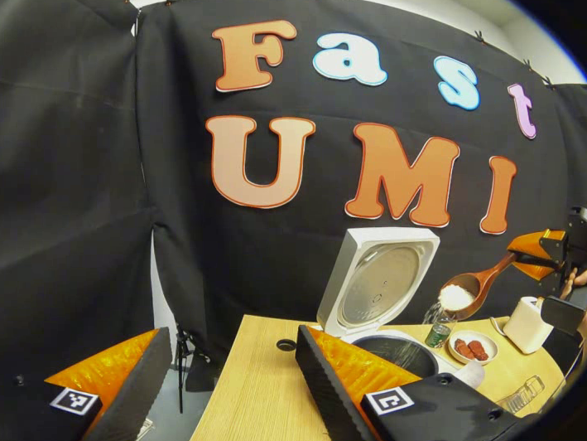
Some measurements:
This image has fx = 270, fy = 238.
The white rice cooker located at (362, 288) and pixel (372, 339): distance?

approximately 15.8 centimetres

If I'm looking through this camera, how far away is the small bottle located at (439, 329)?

approximately 58.5 centimetres

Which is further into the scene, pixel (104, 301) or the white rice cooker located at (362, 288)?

pixel (104, 301)

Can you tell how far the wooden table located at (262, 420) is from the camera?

approximately 37.9 centimetres

